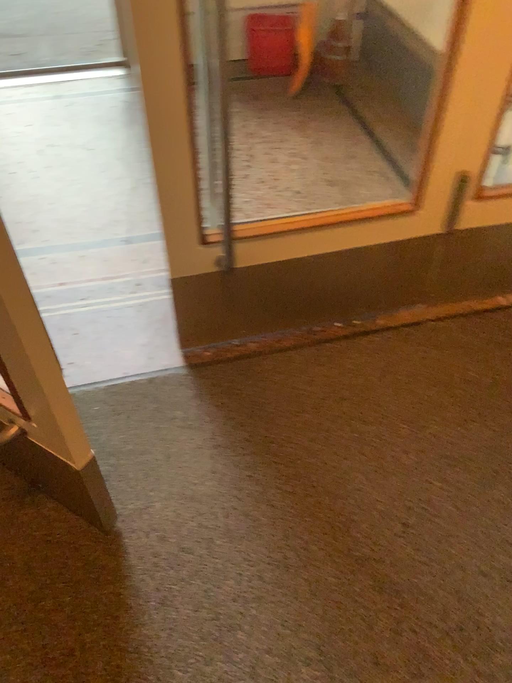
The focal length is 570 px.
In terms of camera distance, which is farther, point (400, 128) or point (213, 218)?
point (400, 128)

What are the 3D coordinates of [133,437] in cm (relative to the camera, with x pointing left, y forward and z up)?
(34, 159, -29)

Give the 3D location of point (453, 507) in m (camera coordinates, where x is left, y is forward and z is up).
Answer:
(-0.51, 1.45, -0.44)

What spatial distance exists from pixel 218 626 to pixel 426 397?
87 cm

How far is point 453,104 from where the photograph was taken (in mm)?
1460

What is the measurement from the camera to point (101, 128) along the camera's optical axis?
2928 mm

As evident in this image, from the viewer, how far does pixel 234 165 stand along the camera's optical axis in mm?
2629

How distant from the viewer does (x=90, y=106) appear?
3.11 m

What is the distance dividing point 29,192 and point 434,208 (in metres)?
1.74

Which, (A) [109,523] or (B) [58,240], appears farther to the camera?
(B) [58,240]

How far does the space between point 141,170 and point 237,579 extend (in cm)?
193

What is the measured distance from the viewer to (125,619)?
1.26 metres

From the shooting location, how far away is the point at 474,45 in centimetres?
137

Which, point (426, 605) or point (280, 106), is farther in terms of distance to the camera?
point (280, 106)

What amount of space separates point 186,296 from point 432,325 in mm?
833

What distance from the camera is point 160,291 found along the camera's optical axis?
2.04m

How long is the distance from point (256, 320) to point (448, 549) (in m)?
0.88

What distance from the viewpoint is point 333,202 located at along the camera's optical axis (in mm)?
2441

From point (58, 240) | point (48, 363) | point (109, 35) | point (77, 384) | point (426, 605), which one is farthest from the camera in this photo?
point (109, 35)

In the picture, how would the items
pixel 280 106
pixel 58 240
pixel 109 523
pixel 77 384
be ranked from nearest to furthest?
pixel 109 523
pixel 77 384
pixel 58 240
pixel 280 106

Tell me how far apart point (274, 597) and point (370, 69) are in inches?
112

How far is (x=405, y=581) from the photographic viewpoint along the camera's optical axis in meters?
1.32

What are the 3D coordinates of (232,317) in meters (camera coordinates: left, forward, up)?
(0.07, 1.81, 0.05)
